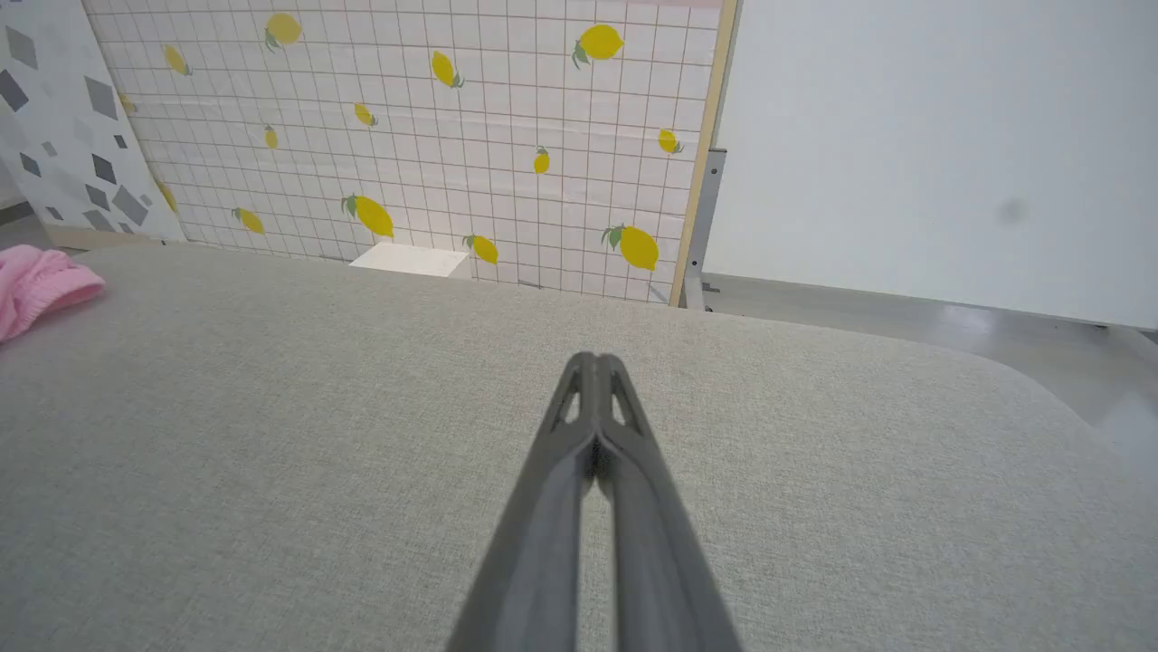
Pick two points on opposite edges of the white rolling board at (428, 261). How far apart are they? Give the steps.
Physical span ≈ 23.9 cm
Edge pixels: (363, 253), (469, 266)
Span in the image = √((469 - 363)² + (266 - 253)²) = 107 px
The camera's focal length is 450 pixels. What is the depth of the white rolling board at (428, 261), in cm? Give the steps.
Depth = focal length · physical span / span in the image = 450 · 23.9 / 107 = 100.5 cm
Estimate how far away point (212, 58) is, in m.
0.85
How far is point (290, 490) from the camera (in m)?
0.24
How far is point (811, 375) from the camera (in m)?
0.35
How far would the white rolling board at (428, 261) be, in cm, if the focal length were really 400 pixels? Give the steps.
Depth = focal length · physical span / span in the image = 400 · 23.9 / 107 = 89.3 cm
